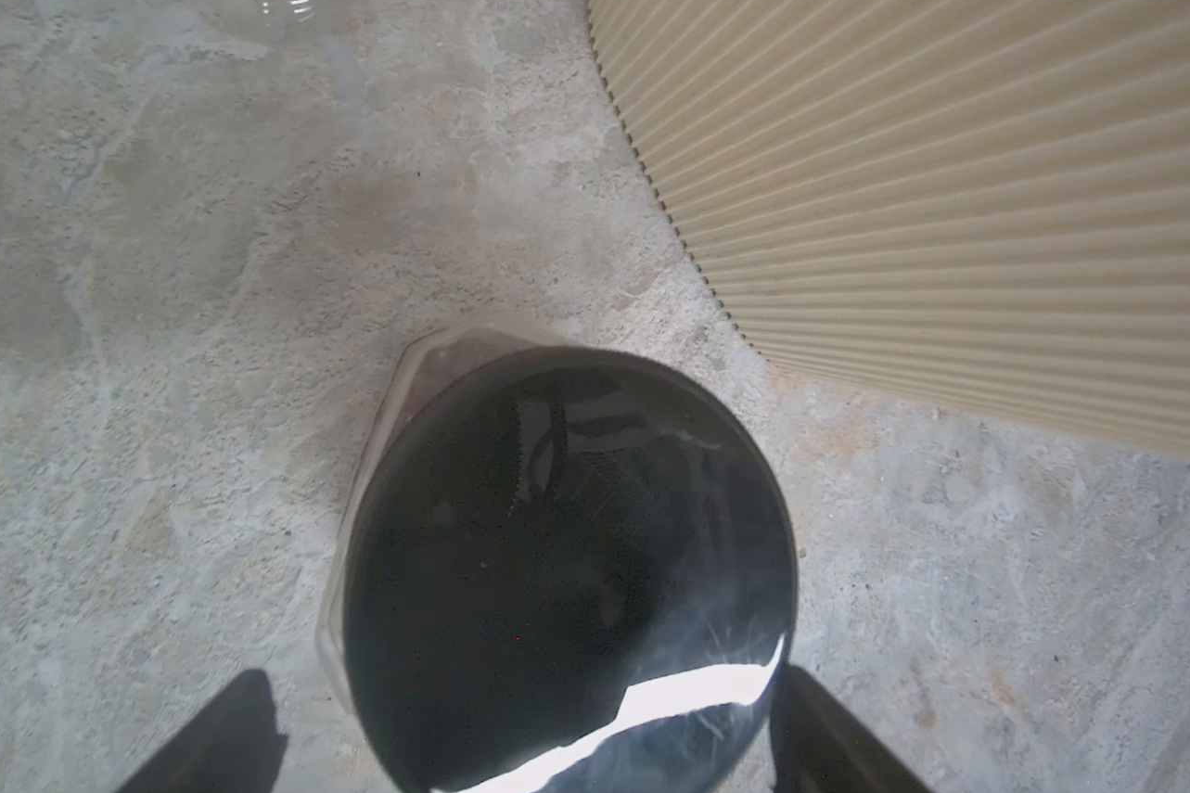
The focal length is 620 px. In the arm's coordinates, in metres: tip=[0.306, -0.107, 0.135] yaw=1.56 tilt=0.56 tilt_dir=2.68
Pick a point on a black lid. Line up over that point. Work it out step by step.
Black lid: pixel (569, 609)
Spot straight below the gripper: (528, 686)
Offset right in the picture ≈ 0.007 m
Offset up in the picture ≈ 0.011 m
Picture right, in the arm's axes = (cos(yaw), sin(yaw)) = (cos(1.56), sin(1.56)) = (0.011, 1.000)
Picture up, in the arm's axes = (-sin(yaw), cos(yaw)) = (-1.000, 0.011)
Move = offset right · picture right + offset up · picture up = 0.007 · (0.011, 1.000) + 0.011 · (-1.000, 0.011) = (-0.011, 0.007) m
Goal = tip + move = (0.306, -0.107) + (-0.011, 0.007) = (0.295, -0.100) m
Length of the move = √((-0.011)² + 0.007²) = 0.013 m
Lined up to begin with (within 0.02 m)? 0.013 < 0.02, so yes
